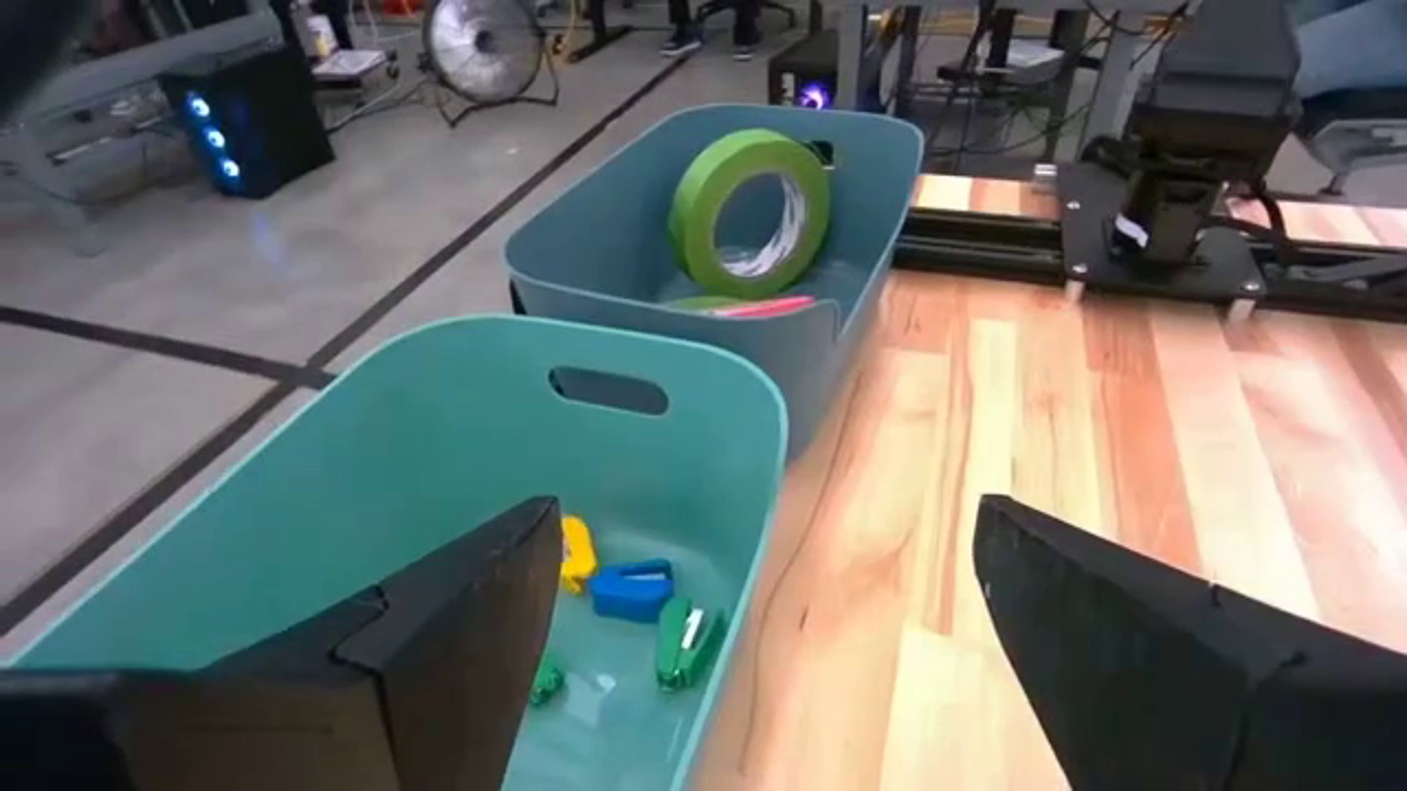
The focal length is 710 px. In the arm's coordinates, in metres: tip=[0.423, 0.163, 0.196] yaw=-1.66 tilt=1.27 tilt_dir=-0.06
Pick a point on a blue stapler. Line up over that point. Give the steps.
Blue stapler: pixel (632, 585)
Going straight down, the gripper lands: below the image
Offset right in the image ~ -0.060 m
Offset up in the image ~ 0.133 m
Image right, in the arm's axes = (cos(yaw), sin(yaw)) = (cos(-1.66), sin(-1.66)) = (-0.089, -0.996)
Image up, in the arm's axes = (-sin(yaw), cos(yaw)) = (0.996, -0.089)
Move = offset right * image right + offset up * image up = -0.060 * (-0.089, -0.996) + 0.133 * (0.996, -0.089) = (0.138, 0.048) m
Goal = tip + move = (0.423, 0.163) + (0.138, 0.048) = (0.561, 0.211) m
Length of the move = sqrt(0.138**2 + 0.048**2) = 0.146 m
Lined up to begin with (within 0.02 m)? 0.146 >= 0.02, so no
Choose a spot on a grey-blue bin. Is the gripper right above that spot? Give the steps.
Grey-blue bin: pixel (594, 260)
Going straight down, the gripper lands: below the image
Offset right in the image ~ -0.094 m
Offset up in the image ~ 0.342 m
Image right, in the arm's axes = (cos(yaw), sin(yaw)) = (cos(-1.66), sin(-1.66)) = (-0.089, -0.996)
Image up, in the arm's axes = (-sin(yaw), cos(yaw)) = (0.996, -0.089)
Move = offset right * image right + offset up * image up = -0.094 * (-0.089, -0.996) + 0.342 * (0.996, -0.089) = (0.349, 0.063) m
Goal = tip + move = (0.423, 0.163) + (0.349, 0.063) = (0.772, 0.226) m
Length of the move = sqrt(0.349**2 + 0.063**2) = 0.355 m
Lined up (within 0.02 m)? 0.355 >= 0.02, so no
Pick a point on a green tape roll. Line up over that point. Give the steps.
Green tape roll: pixel (750, 154)
Going straight down, the gripper lands: below the image
Offset right in the image ~ 0.010 m
Offset up in the image ~ 0.393 m
Image right, in the arm's axes = (cos(yaw), sin(yaw)) = (cos(-1.66), sin(-1.66)) = (-0.089, -0.996)
Image up, in the arm's axes = (-sin(yaw), cos(yaw)) = (0.996, -0.089)
Move = offset right * image right + offset up * image up = 0.010 * (-0.089, -0.996) + 0.393 * (0.996, -0.089) = (0.391, -0.045) m
Goal = tip + move = (0.423, 0.163) + (0.391, -0.045) = (0.814, 0.118) m
Length of the move = sqrt(0.391**2 + (-0.045)**2) = 0.394 m
Lined up to begin with (within 0.02 m)? 0.394 >= 0.02, so no
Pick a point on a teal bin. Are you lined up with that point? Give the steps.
Teal bin: pixel (442, 436)
Going straight down, the gripper lands: below the image
Offset right in the image ~ -0.149 m
Offset up in the image ~ 0.186 m
Image right, in the arm's axes = (cos(yaw), sin(yaw)) = (cos(-1.66), sin(-1.66)) = (-0.089, -0.996)
Image up, in the arm's axes = (-sin(yaw), cos(yaw)) = (0.996, -0.089)
Move = offset right * image right + offset up * image up = -0.149 * (-0.089, -0.996) + 0.186 * (0.996, -0.089) = (0.199, 0.132) m
Goal = tip + move = (0.423, 0.163) + (0.199, 0.132) = (0.622, 0.295) m
Length of the move = sqrt(0.199**2 + 0.132**2) = 0.239 m
Lined up (within 0.02 m)? 0.239 >= 0.02, so no
